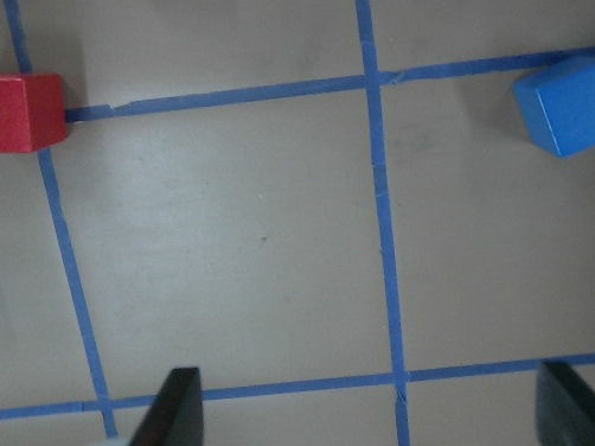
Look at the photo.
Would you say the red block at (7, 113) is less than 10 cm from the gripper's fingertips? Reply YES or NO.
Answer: NO
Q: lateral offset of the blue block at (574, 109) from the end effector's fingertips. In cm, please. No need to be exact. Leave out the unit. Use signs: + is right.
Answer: 14
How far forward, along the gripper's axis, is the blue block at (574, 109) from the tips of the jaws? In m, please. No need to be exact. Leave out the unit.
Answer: 0.20
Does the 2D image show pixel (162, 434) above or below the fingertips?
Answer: below
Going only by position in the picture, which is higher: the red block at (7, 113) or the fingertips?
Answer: the red block at (7, 113)
